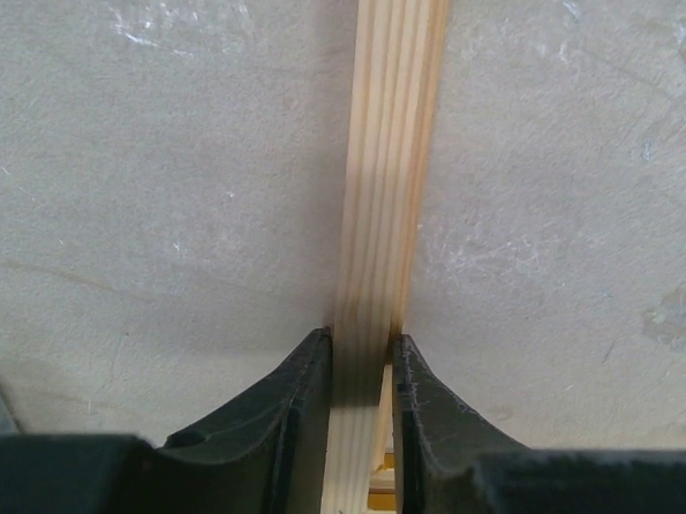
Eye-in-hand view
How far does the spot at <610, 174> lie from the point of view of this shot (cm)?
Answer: 13 centimeters
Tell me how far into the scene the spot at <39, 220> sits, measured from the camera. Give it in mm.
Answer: 140 millimeters
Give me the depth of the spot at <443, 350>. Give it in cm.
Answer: 16 centimeters
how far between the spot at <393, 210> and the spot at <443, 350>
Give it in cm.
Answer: 5 centimeters
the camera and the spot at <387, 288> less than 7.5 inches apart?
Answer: yes
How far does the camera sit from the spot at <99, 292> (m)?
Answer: 0.15 meters
